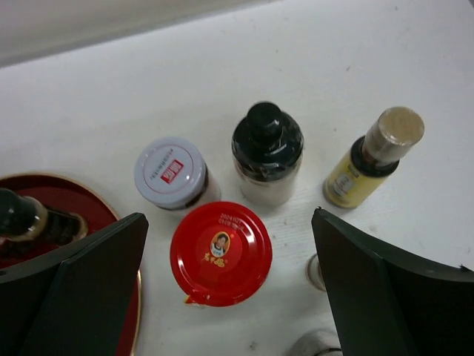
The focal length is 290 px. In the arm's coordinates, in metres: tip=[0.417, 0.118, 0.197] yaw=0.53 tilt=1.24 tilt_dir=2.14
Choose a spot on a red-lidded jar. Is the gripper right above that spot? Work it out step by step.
Red-lidded jar: at (221, 244)
Spot straight below the gripper: (237, 232)
Offset right in the image ≈ -0.011 m
Offset up in the image ≈ -0.007 m
Image right, in the arm's axes = (cos(yaw), sin(yaw)) = (cos(0.53), sin(0.53)) = (0.863, 0.506)
Image up, in the arm's axes = (-sin(yaw), cos(yaw)) = (-0.506, 0.863)
Move = offset right × image right + offset up × image up = -0.011 × (0.863, 0.506) + (-0.007) × (-0.506, 0.863) = (-0.006, -0.012) m
Target = tip + move = (0.417, 0.118) + (-0.006, -0.012) = (0.411, 0.106) m
Length of the move = √((-0.006)² + (-0.012)²) = 0.013 m
Lined up (within 0.02 m)? 0.013 < 0.02, so yes
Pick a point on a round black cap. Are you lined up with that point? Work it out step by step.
Round black cap: at (17, 209)
Spot straight below the gripper: (237, 232)
Offset right in the image ≈ -0.188 m
Offset up in the image ≈ 0.030 m
Image right, in the arm's axes = (cos(yaw), sin(yaw)) = (cos(0.53), sin(0.53)) = (0.863, 0.506)
Image up, in the arm's axes = (-sin(yaw), cos(yaw)) = (-0.506, 0.863)
Move = offset right × image right + offset up × image up = -0.188 × (0.863, 0.506) + 0.030 × (-0.506, 0.863) = (-0.177, -0.069) m
Target = tip + move = (0.417, 0.118) + (-0.177, -0.069) = (0.240, 0.049) m
Length of the move = √((-0.177)² + (-0.069)²) = 0.190 m
Lined up (within 0.02 m)? 0.190 ≥ 0.02, so no
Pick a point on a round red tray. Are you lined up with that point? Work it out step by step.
Round red tray: at (64, 194)
Spot straight below the gripper: (237, 232)
Offset right in the image ≈ -0.225 m
Offset up in the image ≈ 0.076 m
Image right, in the arm's axes = (cos(yaw), sin(yaw)) = (cos(0.53), sin(0.53)) = (0.863, 0.506)
Image up, in the arm's axes = (-sin(yaw), cos(yaw)) = (-0.506, 0.863)
Move = offset right × image right + offset up × image up = -0.225 × (0.863, 0.506) + 0.076 × (-0.506, 0.863) = (-0.233, -0.048) m
Target = tip + move = (0.417, 0.118) + (-0.233, -0.048) = (0.184, 0.070) m
Length of the move = √((-0.233)² + (-0.048)²) = 0.238 m
Lined up (within 0.02 m)? 0.238 ≥ 0.02, so no
